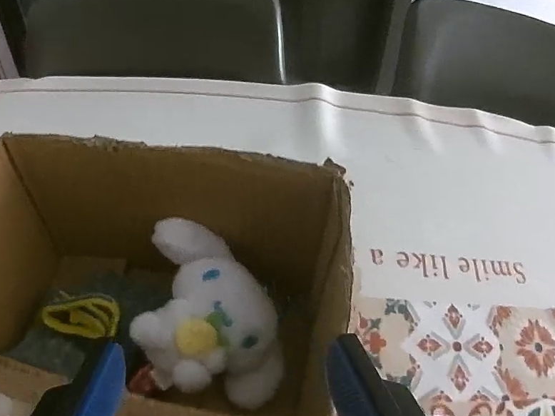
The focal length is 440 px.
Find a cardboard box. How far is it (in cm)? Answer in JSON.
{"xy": [45, 205], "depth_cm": 32.8}
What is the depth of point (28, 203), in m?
0.325
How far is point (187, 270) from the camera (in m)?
0.297
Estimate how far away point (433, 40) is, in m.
0.529
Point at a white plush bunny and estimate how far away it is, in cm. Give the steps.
Position in the image: (219, 320)
Edge pixels: (196, 391), (230, 253)
Size in pixels = sqrt((230 - 196)^2 + (391 - 253)^2) = 142 px
Real size: about 9.5 cm
Depth = focal length * real size / size in pixels = 440 * 9.5 / 142 = 29.4 cm
